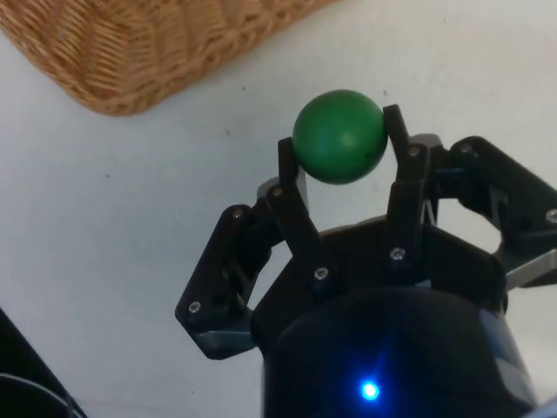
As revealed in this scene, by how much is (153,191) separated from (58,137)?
86 mm

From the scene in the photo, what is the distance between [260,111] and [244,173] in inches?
2.38

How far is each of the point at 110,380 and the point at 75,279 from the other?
0.177m

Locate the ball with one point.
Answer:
(339, 137)

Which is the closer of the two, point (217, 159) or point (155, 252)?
point (217, 159)

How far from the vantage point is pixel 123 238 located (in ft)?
1.635

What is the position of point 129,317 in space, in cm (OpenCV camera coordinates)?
(-16.2, 10.6, 57.1)

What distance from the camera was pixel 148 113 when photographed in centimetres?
41.5

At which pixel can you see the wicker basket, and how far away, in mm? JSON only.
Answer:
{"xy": [131, 53], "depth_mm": 356}

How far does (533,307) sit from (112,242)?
42.4 cm

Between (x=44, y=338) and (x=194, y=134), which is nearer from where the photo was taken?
(x=194, y=134)

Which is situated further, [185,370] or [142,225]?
[185,370]

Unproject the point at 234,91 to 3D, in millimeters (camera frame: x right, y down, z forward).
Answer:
(-35, -96, 402)

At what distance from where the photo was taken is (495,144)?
42.6 centimetres

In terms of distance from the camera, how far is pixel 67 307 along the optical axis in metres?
0.564

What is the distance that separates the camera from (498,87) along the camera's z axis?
39.6cm

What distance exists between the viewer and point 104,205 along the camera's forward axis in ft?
1.558

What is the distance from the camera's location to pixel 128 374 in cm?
63.8

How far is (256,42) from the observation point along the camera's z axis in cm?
32.2
